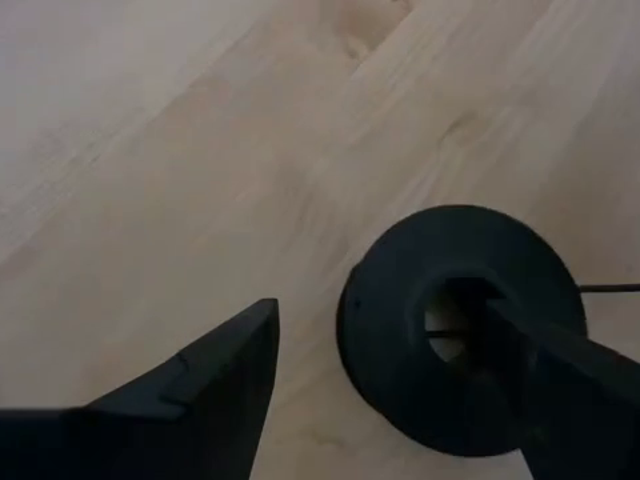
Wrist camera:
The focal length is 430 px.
How far does the camera sit from the spot at (179,419) (centimetres)? Answer: It's about 5.6 centimeters away.
Which has more distance from the camera: the spot at (8,380) or the spot at (635,98)? Answer: Probably the spot at (635,98).
Distance between the spot at (538,151) and the spot at (635,98) please
[centimetres] Answer: 5.4 centimeters or so.
Report the depth value at the spot at (94,224). [centimetres] Answer: Looks like 15.2 centimeters.
How far off is the spot at (624,92) from whoever took this picture (centimetres)? Answer: Around 17.6 centimeters.
What distance separates the spot at (179,419) from the spot at (624,92) (centimetres)? Answer: That's roughly 20.9 centimeters.
Give the depth of the spot at (538,151) relative to the camera. [centimetres] Answer: Looks like 16.8 centimeters.
The spot at (72,24) — depth (centimetres)? Answer: About 17.1 centimeters.
